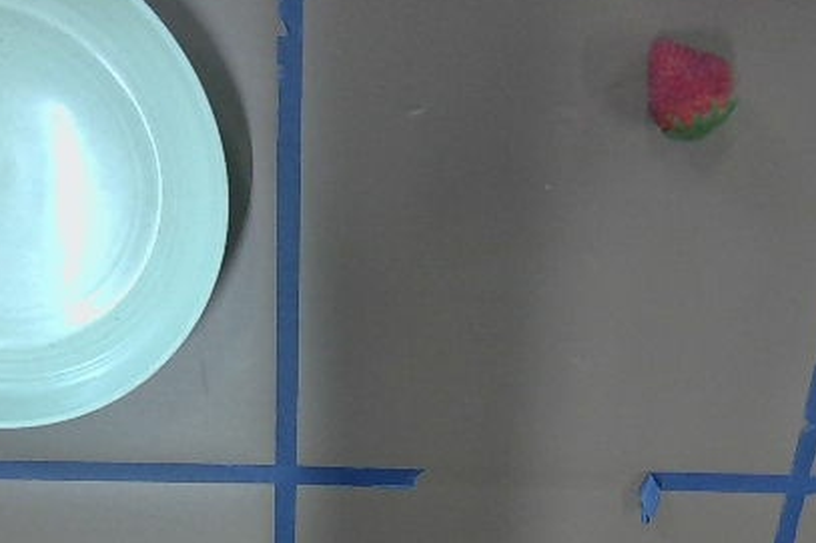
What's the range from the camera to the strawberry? 349 mm.
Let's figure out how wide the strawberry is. 30 mm.
